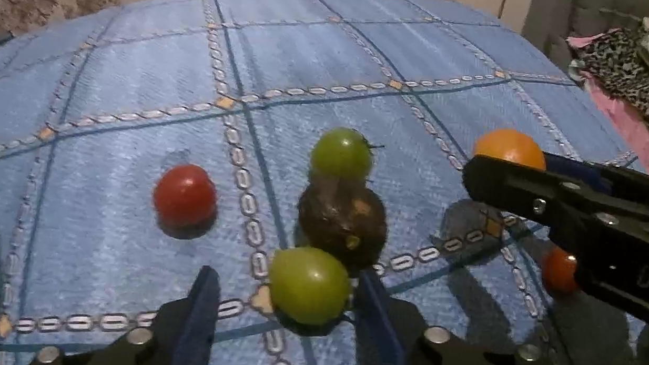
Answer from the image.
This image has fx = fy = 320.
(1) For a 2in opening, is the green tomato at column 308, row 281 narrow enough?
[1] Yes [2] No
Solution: 1
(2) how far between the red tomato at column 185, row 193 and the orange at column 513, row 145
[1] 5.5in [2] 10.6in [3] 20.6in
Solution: 1
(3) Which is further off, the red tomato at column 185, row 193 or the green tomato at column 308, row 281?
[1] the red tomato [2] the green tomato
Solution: 1
